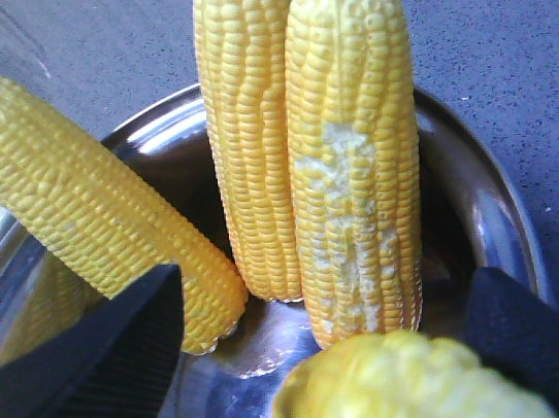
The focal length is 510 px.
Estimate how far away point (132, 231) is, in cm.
22.0
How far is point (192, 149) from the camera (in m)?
0.264
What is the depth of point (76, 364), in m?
0.076
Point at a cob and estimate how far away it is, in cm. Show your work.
Pixel: (354, 166)
Endpoints: (288, 146), (417, 141)
Size in the image = √((417 - 288)² + (146 - 141)²) = 129 px
Physical size ≈ 4.7 cm
Distance from the camera = focal length × physical size / size in the image = 510 × 4.7 / 129 = 18.6 cm
